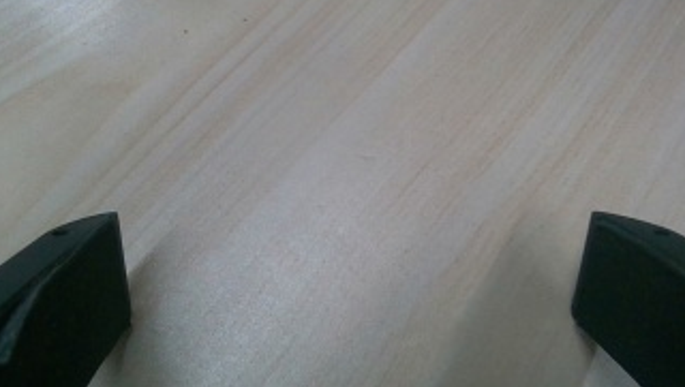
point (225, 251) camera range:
11.8 cm
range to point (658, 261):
7.3 cm
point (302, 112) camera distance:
14.2 cm
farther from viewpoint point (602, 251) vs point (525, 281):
Point (525, 281)
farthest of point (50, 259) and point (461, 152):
Point (461, 152)
